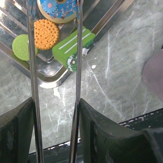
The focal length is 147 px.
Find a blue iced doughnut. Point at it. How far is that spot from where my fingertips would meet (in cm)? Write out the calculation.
Where the fingertips would meet: at (56, 99), depth ≈ 14.9 cm
Blue iced doughnut: at (56, 8), depth ≈ 20.8 cm
Ahead = object depth - fingertip depth = 20.8 - 14.9 = 5.9 cm
Right of the fingertips ≈ -0.2 cm
Down from the fingertips ≈ -12.3 cm
Total distance = sqrt(ahead^2 + right^2 + down^2) = sqrt(5.9^2 + (-0.2)^2 + (-12.3)^2) = 13.6 cm
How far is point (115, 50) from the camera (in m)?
0.257
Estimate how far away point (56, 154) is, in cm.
33.8
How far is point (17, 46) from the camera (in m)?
0.252
